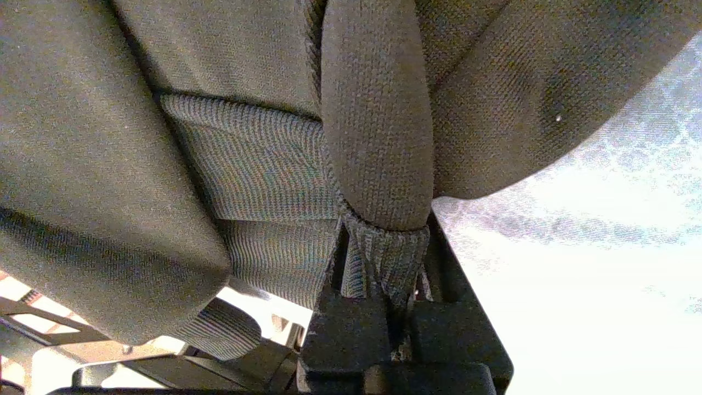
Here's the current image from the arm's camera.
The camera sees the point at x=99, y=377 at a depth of 39 centimeters.
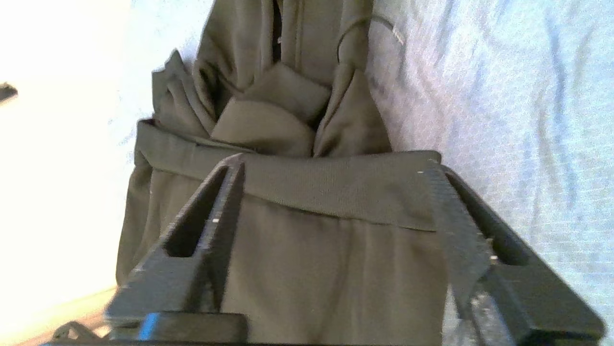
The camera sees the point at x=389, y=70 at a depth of 30 centimeters.
